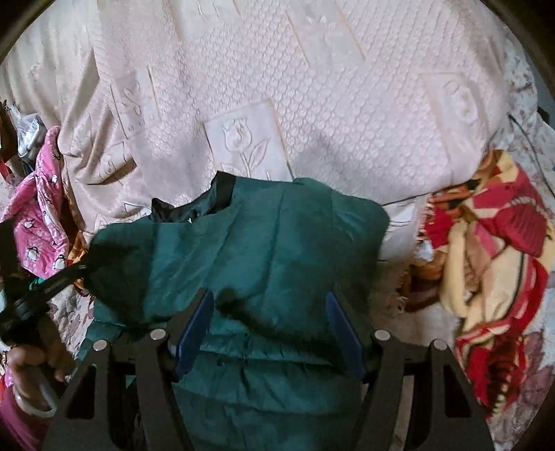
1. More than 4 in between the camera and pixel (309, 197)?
Yes.
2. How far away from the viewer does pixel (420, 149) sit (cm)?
Pixel (420, 149) sits about 18.2 cm away.
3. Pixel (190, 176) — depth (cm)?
It's about 31.8 cm away.
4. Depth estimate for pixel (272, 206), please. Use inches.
It's roughly 8.8 in from the lens.
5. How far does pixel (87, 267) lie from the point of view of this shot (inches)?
Maybe 7.5 in.
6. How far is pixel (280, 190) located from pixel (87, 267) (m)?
Looks like 0.259 m.
